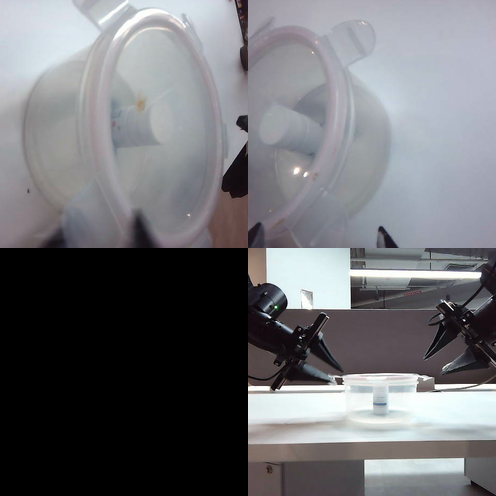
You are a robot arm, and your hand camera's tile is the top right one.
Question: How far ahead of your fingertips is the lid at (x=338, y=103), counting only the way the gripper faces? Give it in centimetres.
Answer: 6.3

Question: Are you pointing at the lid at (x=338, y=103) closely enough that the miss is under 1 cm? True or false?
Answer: False

